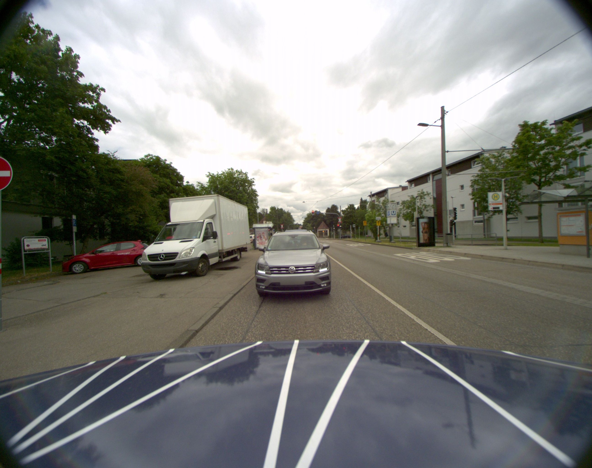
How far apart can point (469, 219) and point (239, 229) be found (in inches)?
1235

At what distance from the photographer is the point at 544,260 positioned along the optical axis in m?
8.42

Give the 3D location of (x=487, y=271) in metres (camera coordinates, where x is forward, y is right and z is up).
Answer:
(7.97, 7.29, -1.34)

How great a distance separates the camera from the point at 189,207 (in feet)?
29.8

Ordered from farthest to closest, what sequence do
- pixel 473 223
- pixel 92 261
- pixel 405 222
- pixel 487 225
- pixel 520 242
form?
pixel 405 222
pixel 473 223
pixel 487 225
pixel 520 242
pixel 92 261

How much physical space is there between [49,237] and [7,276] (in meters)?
4.93

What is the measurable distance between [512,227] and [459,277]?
25219mm

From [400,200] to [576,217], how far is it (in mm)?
37034

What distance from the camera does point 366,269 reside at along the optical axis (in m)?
9.23

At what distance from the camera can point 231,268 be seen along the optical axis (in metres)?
10.6

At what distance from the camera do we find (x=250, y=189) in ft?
166

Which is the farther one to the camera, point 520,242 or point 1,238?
point 520,242

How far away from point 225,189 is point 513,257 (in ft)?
144

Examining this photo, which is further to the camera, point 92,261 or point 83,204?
point 83,204

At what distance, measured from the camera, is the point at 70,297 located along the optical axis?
6.14 metres

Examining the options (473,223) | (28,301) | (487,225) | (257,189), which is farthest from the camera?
(257,189)

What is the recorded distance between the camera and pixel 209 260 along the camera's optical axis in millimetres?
8475

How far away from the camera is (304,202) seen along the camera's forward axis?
42.4 m

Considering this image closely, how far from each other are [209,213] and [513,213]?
3207 cm

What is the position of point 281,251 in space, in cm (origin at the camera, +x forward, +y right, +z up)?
(686, -50, -49)

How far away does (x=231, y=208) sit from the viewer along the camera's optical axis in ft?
36.0

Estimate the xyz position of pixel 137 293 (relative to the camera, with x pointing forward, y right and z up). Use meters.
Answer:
(6.20, -4.76, -1.69)
